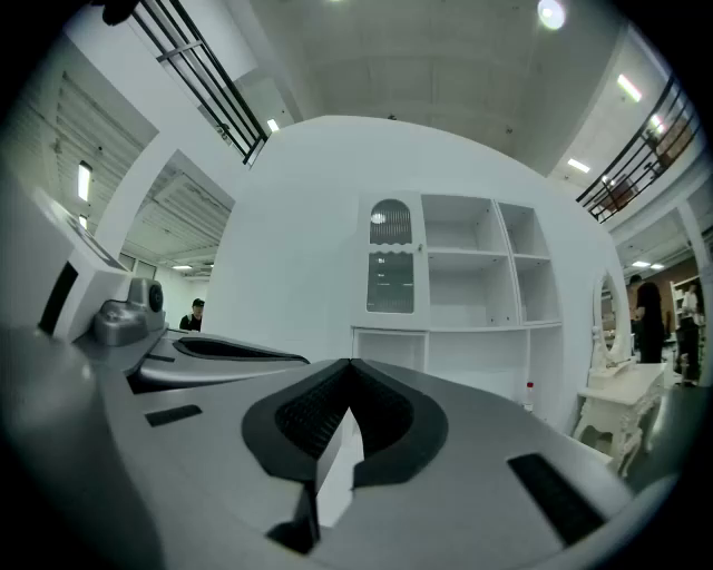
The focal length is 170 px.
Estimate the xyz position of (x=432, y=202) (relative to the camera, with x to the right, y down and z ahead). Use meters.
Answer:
(0.417, -0.409, 0.783)

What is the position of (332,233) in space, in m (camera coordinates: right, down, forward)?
(-0.128, -0.305, 1.055)

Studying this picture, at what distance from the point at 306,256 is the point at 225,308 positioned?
74.1cm

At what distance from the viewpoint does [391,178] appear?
1.11 metres

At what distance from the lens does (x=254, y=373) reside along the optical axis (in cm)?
7.5

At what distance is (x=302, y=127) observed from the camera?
5.353 feet

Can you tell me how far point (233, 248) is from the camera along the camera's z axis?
1213 mm

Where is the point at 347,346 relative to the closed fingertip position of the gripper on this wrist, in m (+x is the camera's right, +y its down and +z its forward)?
(-0.022, 0.295, 0.744)

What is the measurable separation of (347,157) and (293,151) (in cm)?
66.3

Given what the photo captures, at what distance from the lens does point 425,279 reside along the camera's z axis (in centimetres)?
62.3

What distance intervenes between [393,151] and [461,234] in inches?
36.00

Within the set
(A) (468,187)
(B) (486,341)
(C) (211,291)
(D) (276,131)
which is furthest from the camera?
(D) (276,131)

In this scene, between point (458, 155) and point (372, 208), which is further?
point (458, 155)

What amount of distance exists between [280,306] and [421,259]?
0.83 meters

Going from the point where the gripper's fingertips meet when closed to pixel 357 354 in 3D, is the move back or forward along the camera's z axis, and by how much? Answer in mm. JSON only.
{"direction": "forward", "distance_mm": 511}

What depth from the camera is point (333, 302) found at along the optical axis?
929 millimetres

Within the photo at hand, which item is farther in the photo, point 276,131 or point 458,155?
point 276,131

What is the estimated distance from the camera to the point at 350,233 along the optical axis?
1031mm

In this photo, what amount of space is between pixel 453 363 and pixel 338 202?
1.22 metres

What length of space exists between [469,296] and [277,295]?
111.3 centimetres

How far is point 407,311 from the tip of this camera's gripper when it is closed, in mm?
549

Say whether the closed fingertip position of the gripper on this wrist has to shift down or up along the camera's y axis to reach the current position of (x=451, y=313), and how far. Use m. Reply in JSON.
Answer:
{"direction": "down", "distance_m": 0.116}

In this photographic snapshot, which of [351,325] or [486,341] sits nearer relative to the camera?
[351,325]

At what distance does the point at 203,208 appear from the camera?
1.71m

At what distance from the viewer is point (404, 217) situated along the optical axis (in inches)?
28.07

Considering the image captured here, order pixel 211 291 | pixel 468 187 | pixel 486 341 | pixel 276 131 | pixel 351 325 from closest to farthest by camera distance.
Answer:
1. pixel 351 325
2. pixel 486 341
3. pixel 468 187
4. pixel 211 291
5. pixel 276 131

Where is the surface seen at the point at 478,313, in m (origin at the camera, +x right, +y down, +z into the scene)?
(0.663, 0.173, 0.761)
